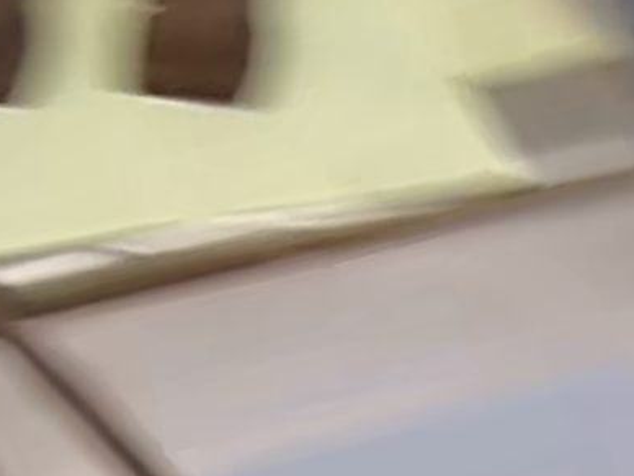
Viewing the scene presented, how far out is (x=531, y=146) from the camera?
26.14 inches

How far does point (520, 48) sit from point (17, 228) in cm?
30.1

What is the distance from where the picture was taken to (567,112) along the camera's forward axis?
676 mm

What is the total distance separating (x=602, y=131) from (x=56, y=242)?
0.290 meters

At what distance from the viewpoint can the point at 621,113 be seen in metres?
0.668

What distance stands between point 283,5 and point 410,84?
9.2cm

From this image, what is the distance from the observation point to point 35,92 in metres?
0.670

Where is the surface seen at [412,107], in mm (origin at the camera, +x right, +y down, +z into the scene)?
(52, -72, 684)

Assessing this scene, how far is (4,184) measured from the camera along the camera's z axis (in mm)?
616

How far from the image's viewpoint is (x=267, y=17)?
0.713 meters

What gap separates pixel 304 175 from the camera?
652mm

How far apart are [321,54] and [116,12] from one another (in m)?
0.125

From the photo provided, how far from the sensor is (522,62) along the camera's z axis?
698 millimetres

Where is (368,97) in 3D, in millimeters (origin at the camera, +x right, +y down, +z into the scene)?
(28, -78, 686)

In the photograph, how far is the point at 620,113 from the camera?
0.668 meters

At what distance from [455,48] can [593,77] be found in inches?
3.02

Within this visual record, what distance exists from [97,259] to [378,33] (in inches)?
8.93

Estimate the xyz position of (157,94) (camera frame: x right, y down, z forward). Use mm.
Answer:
(-88, -80, 669)
